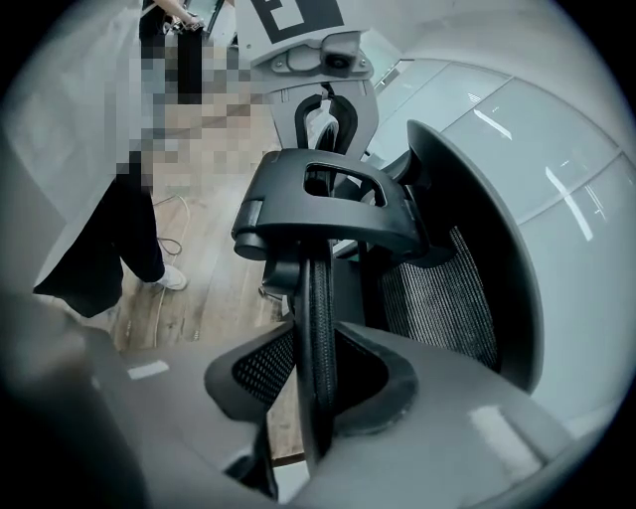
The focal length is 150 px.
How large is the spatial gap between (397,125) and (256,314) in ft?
7.896

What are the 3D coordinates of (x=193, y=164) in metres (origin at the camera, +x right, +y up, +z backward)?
(-0.987, 0.701, -0.881)

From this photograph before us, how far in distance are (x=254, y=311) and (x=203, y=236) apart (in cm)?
56.2

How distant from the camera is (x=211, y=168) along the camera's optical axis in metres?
0.960

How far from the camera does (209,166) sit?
0.956m

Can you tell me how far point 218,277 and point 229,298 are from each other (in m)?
0.136

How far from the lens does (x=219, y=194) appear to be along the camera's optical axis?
93.9 cm

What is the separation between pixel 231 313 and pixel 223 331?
107mm

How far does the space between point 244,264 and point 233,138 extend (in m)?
1.335

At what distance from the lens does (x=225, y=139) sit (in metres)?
1.126

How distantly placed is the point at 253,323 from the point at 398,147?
205.3cm

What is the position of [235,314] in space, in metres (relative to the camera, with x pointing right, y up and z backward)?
(-0.464, -0.344, -0.744)

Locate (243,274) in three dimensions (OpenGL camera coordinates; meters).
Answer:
(-0.452, -0.132, -0.856)

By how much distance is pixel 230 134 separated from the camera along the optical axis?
118.2 centimetres

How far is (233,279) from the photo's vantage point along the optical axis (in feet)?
2.657

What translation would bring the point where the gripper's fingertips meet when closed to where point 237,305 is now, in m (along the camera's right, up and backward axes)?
(-0.454, -0.246, -0.662)

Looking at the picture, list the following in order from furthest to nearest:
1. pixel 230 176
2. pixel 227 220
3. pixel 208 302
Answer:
pixel 230 176, pixel 227 220, pixel 208 302

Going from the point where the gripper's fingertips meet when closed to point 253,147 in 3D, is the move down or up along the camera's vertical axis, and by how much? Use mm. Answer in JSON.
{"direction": "up", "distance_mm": 1136}

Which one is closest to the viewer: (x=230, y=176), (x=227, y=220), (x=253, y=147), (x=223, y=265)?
(x=223, y=265)

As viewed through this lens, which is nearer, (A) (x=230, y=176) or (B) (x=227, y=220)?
(B) (x=227, y=220)

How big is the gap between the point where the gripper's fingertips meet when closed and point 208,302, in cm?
85.8

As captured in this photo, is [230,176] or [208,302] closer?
[208,302]

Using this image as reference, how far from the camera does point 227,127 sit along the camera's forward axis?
47.01 inches

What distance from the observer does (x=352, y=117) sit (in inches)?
4.91

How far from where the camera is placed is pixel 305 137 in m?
0.142
